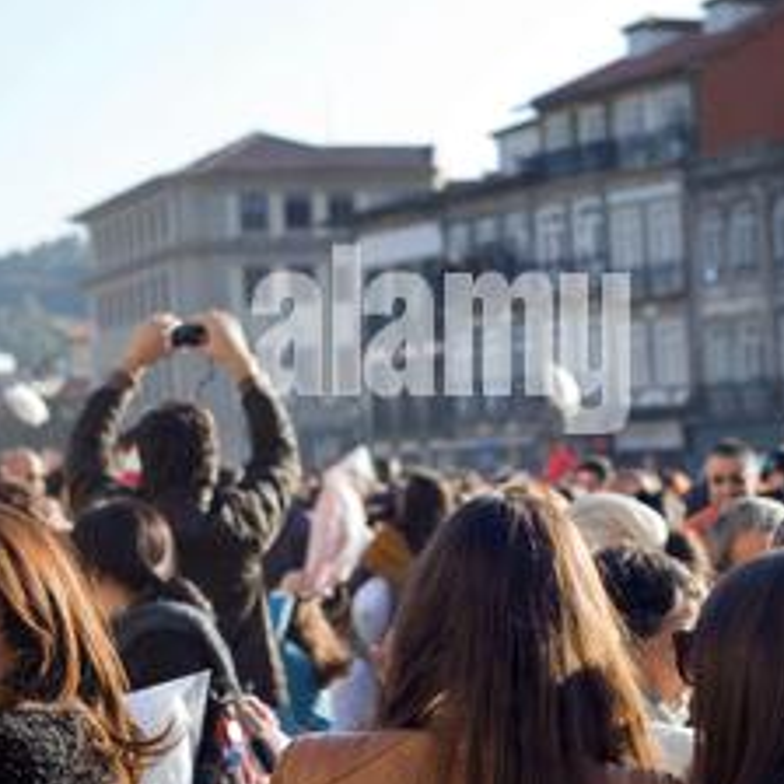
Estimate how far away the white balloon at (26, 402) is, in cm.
1396.9
